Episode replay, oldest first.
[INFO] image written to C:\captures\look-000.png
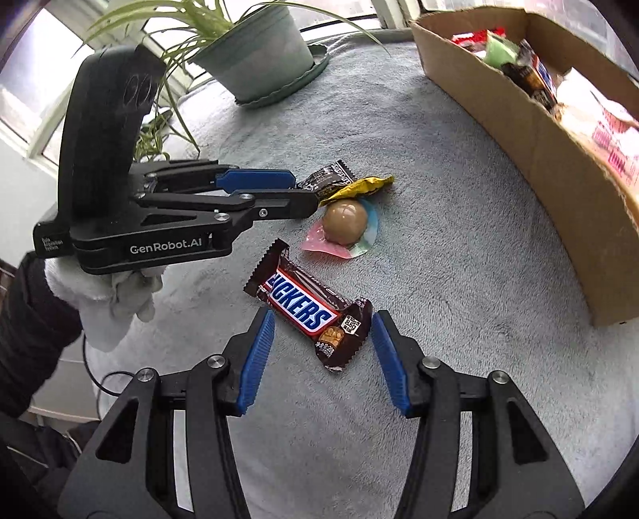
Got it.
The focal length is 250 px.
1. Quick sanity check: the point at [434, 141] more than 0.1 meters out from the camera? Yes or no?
yes
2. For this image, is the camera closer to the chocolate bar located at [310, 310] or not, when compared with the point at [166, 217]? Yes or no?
no
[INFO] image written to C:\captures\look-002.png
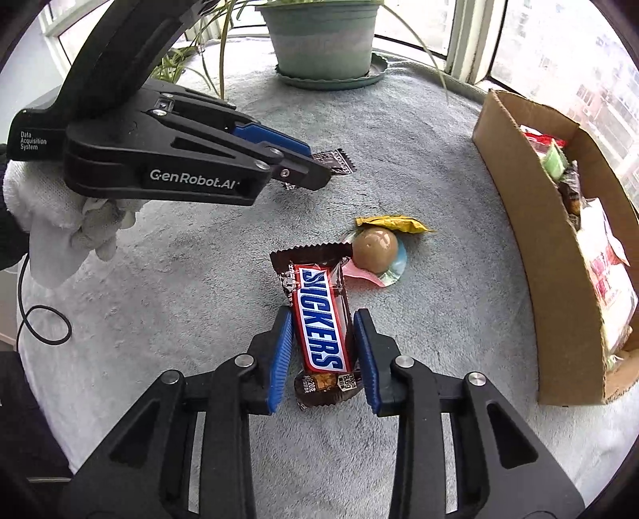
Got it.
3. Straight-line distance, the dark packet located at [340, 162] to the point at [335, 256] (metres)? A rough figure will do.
0.09 meters
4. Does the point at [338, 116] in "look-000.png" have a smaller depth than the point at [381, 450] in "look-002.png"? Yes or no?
no
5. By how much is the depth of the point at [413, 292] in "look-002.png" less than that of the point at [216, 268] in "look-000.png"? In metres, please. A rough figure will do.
0.06 meters
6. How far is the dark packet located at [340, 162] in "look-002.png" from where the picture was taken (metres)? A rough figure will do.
0.17 meters
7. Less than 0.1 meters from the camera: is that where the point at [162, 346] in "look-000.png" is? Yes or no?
no
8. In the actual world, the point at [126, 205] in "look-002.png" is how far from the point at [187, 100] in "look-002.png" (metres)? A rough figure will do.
0.07 meters
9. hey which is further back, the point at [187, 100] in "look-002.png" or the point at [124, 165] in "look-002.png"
the point at [187, 100] in "look-002.png"
